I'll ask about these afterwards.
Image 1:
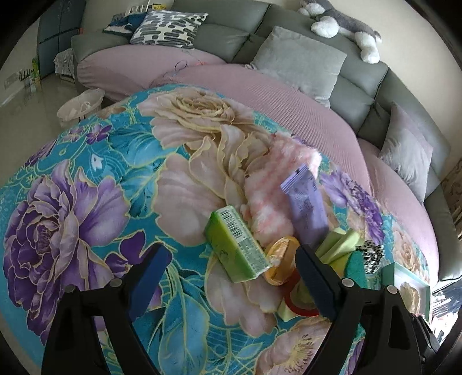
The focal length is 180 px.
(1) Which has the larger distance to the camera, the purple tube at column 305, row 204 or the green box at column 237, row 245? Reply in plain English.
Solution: Of the purple tube at column 305, row 204 and the green box at column 237, row 245, the one sitting further away is the purple tube.
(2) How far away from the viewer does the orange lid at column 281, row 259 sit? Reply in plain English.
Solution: The orange lid at column 281, row 259 is at a depth of 16.0 cm.
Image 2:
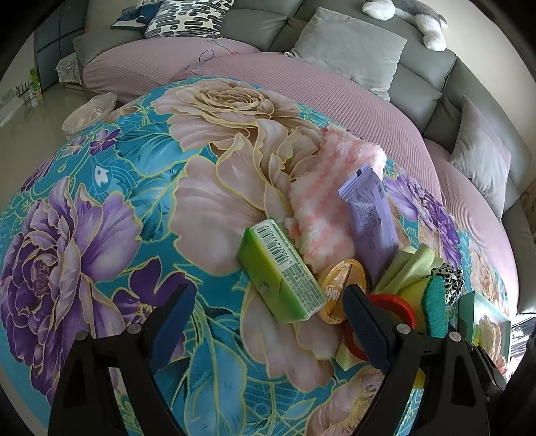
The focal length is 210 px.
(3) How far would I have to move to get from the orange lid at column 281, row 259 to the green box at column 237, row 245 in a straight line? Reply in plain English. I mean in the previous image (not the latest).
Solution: The estimated distance from the green box at column 237, row 245 to the orange lid at column 281, row 259 is 5.5 cm.
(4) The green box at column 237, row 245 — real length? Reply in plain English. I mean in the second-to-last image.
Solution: Lengthwise, the green box at column 237, row 245 comes in at around 6.4 cm.
